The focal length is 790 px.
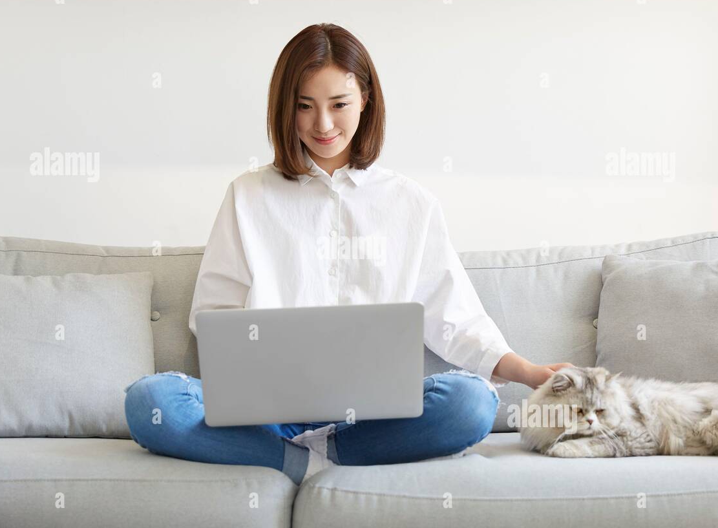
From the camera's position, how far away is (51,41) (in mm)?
2755

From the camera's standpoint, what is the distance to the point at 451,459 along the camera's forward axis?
162 centimetres

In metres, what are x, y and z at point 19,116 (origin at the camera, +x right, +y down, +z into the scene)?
(-1.17, -0.51, 2.73)

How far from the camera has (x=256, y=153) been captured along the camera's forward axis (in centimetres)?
280

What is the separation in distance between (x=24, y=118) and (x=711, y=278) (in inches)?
88.1

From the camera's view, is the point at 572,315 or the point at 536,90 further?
the point at 536,90

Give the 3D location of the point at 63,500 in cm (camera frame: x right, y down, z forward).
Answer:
(-55, 44, 147)

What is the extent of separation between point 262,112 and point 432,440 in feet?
5.20

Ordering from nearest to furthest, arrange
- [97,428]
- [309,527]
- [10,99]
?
[309,527] < [97,428] < [10,99]

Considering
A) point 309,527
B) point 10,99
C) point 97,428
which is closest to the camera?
point 309,527

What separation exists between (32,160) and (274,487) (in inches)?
69.4

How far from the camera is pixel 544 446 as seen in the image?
1763mm

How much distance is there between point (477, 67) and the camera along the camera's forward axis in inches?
112

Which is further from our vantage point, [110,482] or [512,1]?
[512,1]

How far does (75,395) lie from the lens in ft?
6.53

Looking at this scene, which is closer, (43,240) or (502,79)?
(43,240)

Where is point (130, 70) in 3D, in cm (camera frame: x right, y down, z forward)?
(-80, -68, 277)

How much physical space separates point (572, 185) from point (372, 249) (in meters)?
1.15

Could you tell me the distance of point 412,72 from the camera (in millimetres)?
2842

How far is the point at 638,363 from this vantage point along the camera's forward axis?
2.02 metres

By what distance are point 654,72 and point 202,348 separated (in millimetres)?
2216

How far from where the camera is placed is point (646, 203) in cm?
288

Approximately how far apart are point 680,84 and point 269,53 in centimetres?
149
